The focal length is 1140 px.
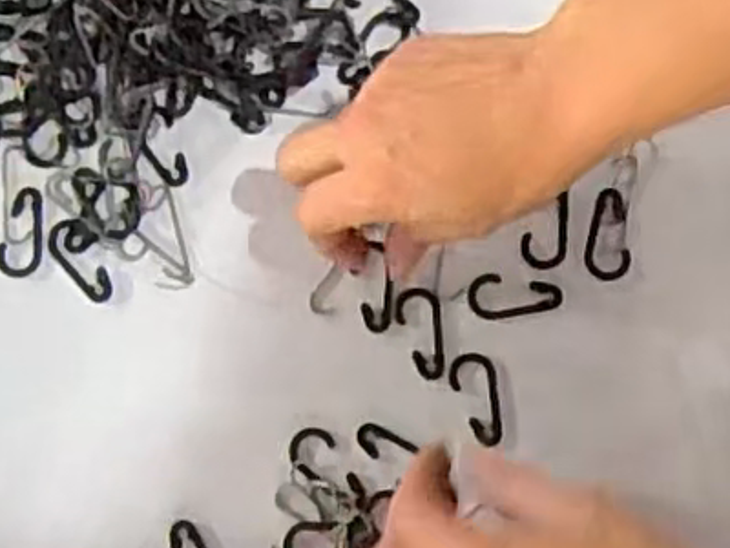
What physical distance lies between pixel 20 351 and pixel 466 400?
7.00 inches

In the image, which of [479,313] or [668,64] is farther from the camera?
[479,313]

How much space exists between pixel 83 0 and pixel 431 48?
6.37 inches

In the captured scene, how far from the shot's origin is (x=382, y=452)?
441mm

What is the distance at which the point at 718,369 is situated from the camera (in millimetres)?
448

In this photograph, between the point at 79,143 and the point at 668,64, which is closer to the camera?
the point at 668,64

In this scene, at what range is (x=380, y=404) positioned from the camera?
0.446 metres

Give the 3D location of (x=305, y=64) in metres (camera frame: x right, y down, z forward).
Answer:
(-0.024, -0.086, 0.472)

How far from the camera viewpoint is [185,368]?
17.75 inches

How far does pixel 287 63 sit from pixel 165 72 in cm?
5.0

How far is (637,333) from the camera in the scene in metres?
0.451

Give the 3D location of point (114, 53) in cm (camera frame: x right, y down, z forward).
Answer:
(-10.3, -9.0, 47.1)

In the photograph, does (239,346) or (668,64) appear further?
(239,346)

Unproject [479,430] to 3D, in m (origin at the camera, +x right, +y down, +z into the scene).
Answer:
(0.044, 0.061, 0.443)

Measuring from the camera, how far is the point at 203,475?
0.442 m

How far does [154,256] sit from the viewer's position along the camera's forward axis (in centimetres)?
45.7

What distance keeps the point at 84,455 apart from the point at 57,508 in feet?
0.074

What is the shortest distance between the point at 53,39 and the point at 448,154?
0.634ft

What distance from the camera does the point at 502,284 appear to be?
45.5cm

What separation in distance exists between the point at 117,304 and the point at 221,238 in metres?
0.049

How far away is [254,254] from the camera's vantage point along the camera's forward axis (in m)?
0.460
